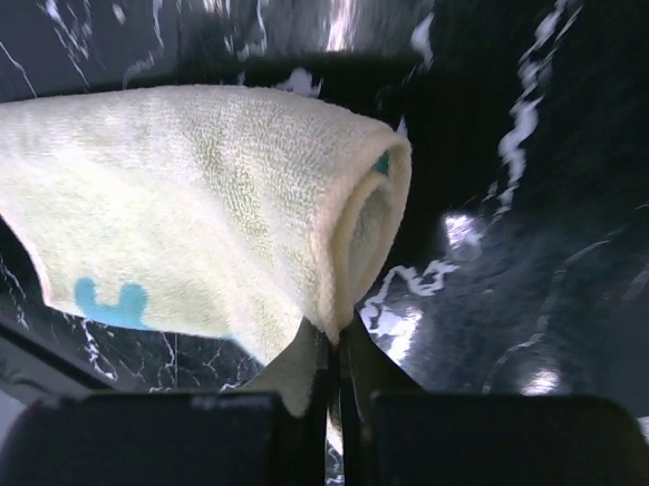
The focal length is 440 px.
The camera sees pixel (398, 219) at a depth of 14.8 cm.
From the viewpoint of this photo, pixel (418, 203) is 16.3 cm away.
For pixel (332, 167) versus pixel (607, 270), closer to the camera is pixel (332, 167).
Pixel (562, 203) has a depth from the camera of 14.1 cm.
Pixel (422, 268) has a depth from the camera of 17.7 cm.
